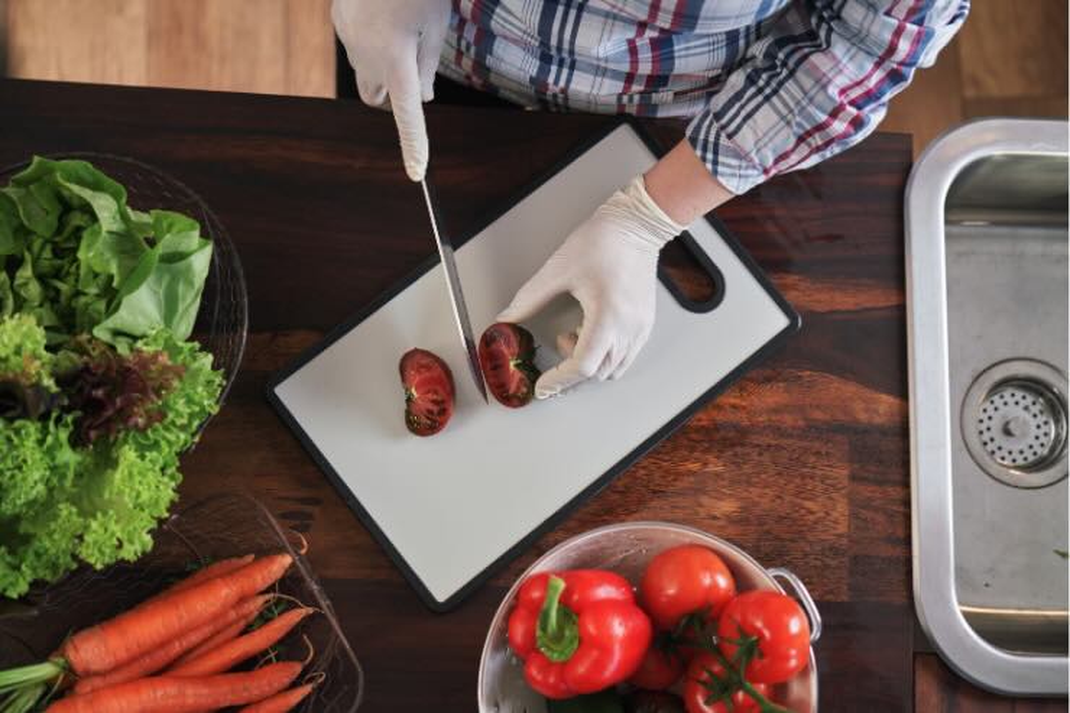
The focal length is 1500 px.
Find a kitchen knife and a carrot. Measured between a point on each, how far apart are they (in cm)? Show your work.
Kitchen knife: at (454, 292), depth ~ 114.7 cm
Carrot: at (168, 618), depth ~ 110.5 cm
Difference in the image plane ~ 31.8 cm
Depth difference = 114.7 - 110.5 = 4.2 cm
Distance = sqrt(difference in the image plane**2 + depth difference**2) = sqrt(31.8**2 + 4.2**2) = 32.1 cm
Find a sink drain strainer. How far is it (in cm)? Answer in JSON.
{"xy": [1017, 423], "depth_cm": 135.0}
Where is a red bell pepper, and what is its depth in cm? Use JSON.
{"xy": [577, 632], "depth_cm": 100.5}
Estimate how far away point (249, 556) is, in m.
1.131
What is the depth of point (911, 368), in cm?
117.0
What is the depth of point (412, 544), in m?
1.142
